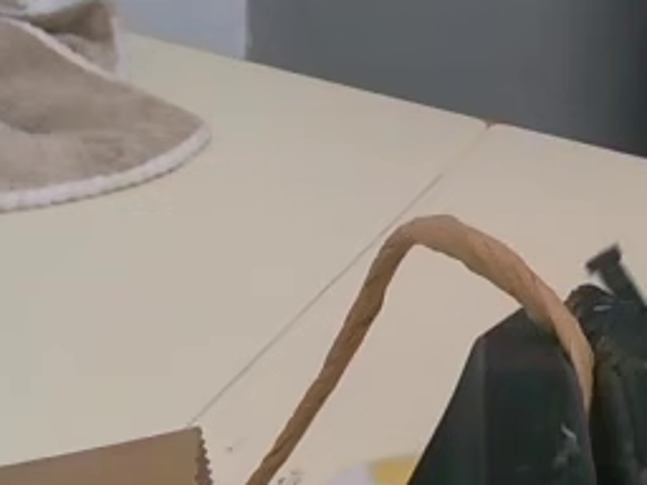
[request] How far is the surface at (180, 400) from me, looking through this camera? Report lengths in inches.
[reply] 16.9
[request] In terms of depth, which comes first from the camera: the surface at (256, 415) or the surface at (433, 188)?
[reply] surface at (256, 415)
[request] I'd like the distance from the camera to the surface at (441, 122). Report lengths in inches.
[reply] 27.8
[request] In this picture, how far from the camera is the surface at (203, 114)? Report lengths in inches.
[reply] 27.1
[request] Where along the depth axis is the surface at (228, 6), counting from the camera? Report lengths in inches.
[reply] 40.6
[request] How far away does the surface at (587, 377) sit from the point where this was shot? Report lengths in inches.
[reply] 2.9
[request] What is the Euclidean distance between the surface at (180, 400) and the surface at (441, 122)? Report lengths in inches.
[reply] 13.6
